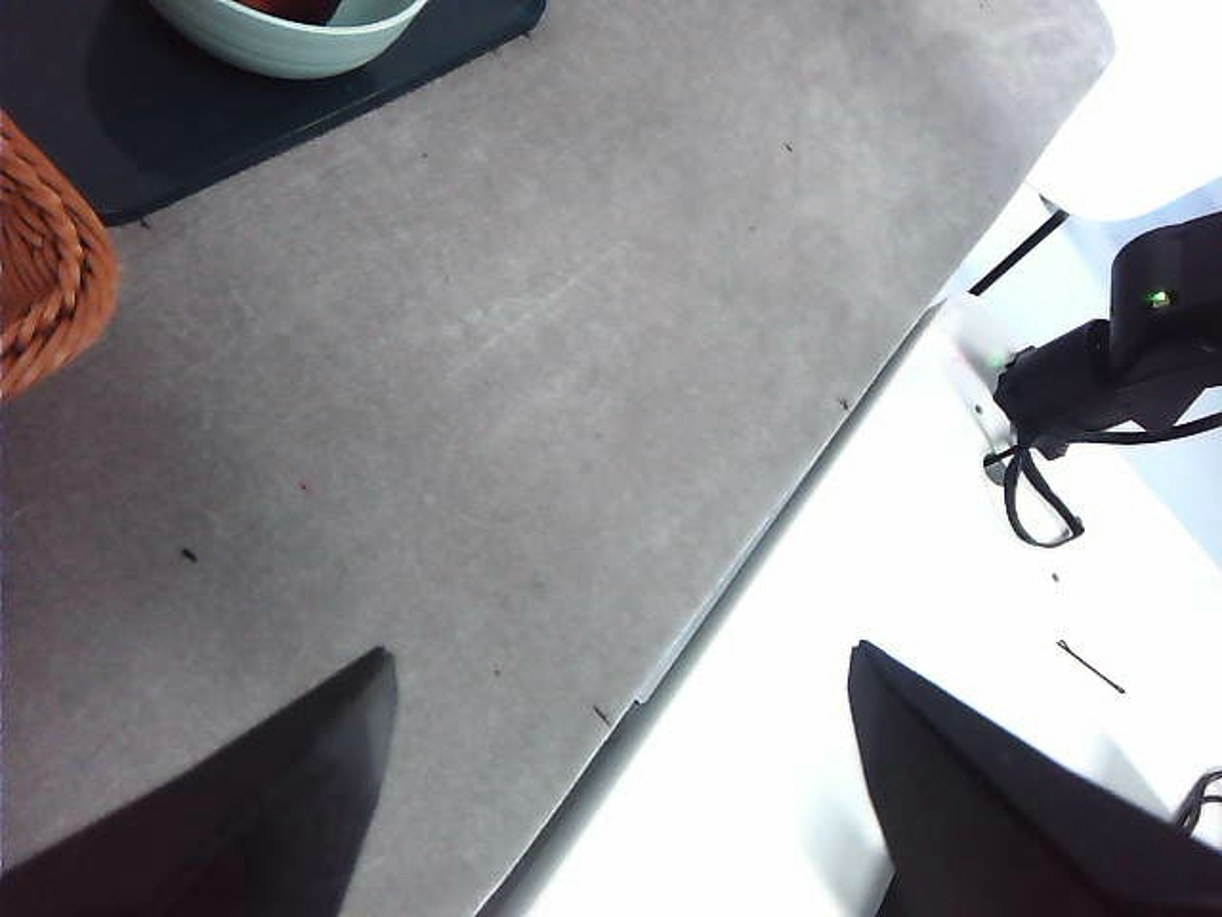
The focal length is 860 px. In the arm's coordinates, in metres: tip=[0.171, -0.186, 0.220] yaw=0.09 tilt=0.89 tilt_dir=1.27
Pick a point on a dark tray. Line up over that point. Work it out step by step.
Dark tray: pixel (142, 115)
Where the gripper would land: (366, 788)
Offset right in the picture ≈ -0.114 m
Offset up in the picture ≈ 0.227 m
Picture right, in the arm's axes = (cos(yaw), sin(yaw)) = (cos(0.09), sin(0.09)) = (0.996, 0.090)
Picture up, in the arm's axes = (-sin(yaw), cos(yaw)) = (-0.090, 0.996)
Move = offset right × picture right + offset up × picture up = -0.114 × (0.996, 0.090) + 0.227 × (-0.090, 0.996) = (-0.134, 0.216) m
Goal = tip + move = (0.171, -0.186) + (-0.134, 0.216) = (0.037, 0.030) m
Length of the move = √((-0.134)² + 0.216²) = 0.254 m
Already lined up (within 0.02 m)? 0.254 ≥ 0.02, so no
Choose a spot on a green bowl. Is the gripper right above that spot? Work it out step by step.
Green bowl: pixel (260, 42)
Where the gripper would land: (366, 788)
Offset right in the picture ≈ -0.078 m
Offset up in the picture ≈ 0.238 m
Picture right, in the arm's axes = (cos(yaw), sin(yaw)) = (cos(0.09), sin(0.09)) = (0.996, 0.090)
Picture up, in the arm's axes = (-sin(yaw), cos(yaw)) = (-0.090, 0.996)
Move = offset right × picture right + offset up × picture up = -0.078 × (0.996, 0.090) + 0.238 × (-0.090, 0.996) = (-0.099, 0.230) m
Goal = tip + move = (0.171, -0.186) + (-0.099, 0.230) = (0.072, 0.044) m
Length of the move = √((-0.099)² + 0.230²) = 0.250 m
Lined up (within 0.02 m)? 0.250 ≥ 0.02, so no
